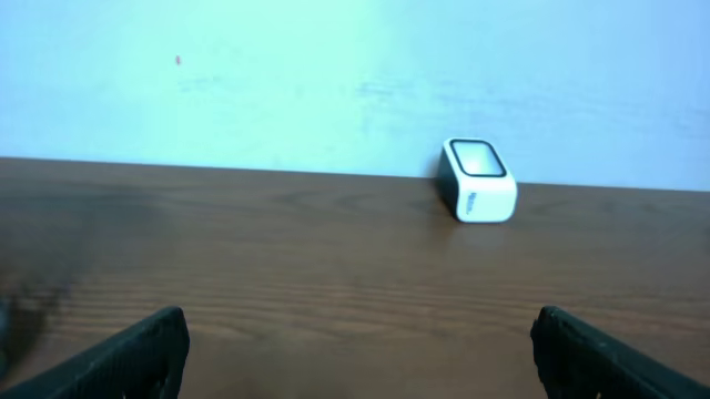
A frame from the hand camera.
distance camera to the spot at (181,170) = 56.6 cm
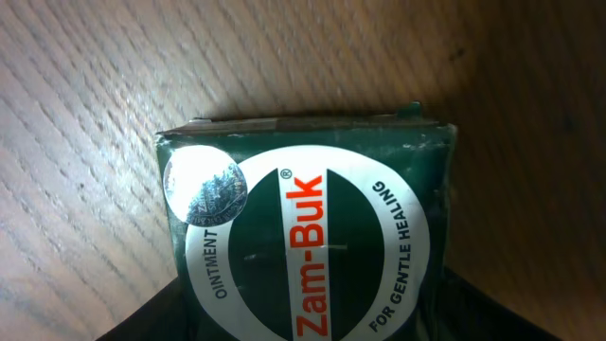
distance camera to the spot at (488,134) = 8.3 cm
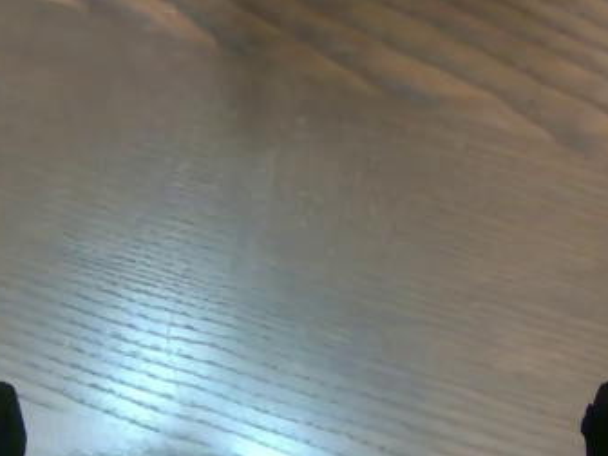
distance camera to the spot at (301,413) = 28.2 cm
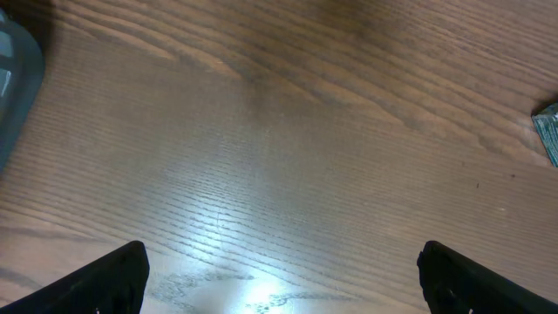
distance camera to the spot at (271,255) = 27.8 cm
